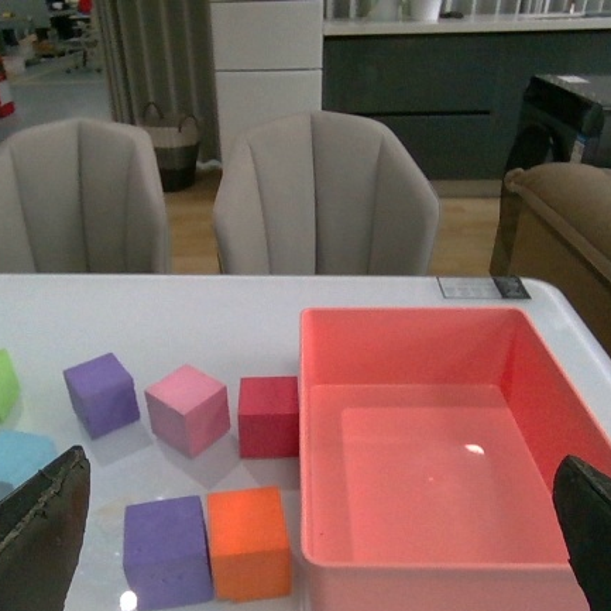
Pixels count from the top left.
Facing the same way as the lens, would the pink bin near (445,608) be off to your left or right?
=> right
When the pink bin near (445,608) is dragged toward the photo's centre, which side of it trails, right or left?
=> right
